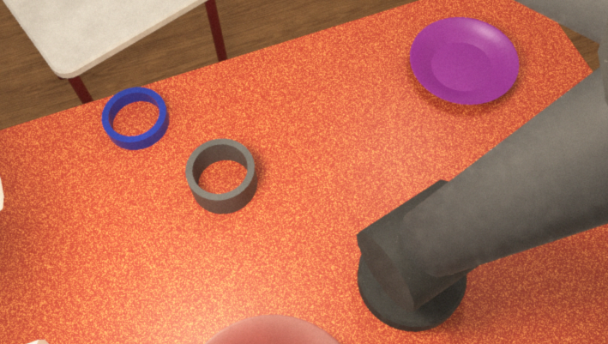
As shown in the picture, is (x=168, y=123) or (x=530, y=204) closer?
(x=530, y=204)

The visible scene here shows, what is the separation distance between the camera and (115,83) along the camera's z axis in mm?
1939

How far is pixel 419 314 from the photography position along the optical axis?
775 mm

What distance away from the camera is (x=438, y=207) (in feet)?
1.774

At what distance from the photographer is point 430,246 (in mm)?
579

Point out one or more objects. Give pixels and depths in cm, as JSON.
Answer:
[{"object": "plate", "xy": [464, 60], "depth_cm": 98.1}]

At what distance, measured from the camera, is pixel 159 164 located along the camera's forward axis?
915 millimetres

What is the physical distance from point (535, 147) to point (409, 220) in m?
0.278

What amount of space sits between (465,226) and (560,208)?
12.6 centimetres

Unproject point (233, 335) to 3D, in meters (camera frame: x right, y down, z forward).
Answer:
(-0.088, 0.205, 0.786)

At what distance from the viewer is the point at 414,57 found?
96.7 centimetres

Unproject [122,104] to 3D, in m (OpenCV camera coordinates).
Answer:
(-0.278, -0.104, 0.954)

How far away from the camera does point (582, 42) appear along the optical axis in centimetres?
197.1

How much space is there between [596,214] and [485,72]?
0.650 m

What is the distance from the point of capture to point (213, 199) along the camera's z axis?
835 mm

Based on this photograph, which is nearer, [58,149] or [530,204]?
[530,204]

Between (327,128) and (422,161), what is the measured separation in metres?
0.148
